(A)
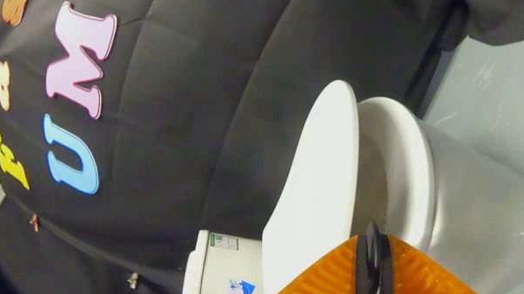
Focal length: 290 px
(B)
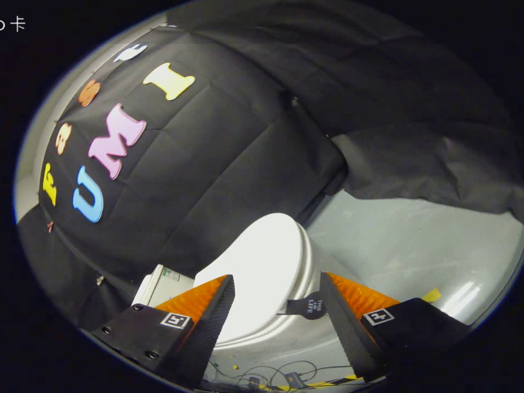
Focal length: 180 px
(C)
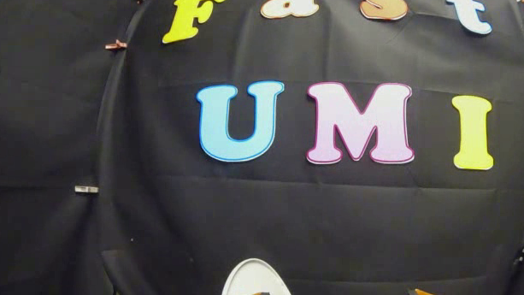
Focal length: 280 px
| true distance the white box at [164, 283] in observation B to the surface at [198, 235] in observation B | 40.9 cm |
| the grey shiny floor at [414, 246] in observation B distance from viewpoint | 41.2 cm |
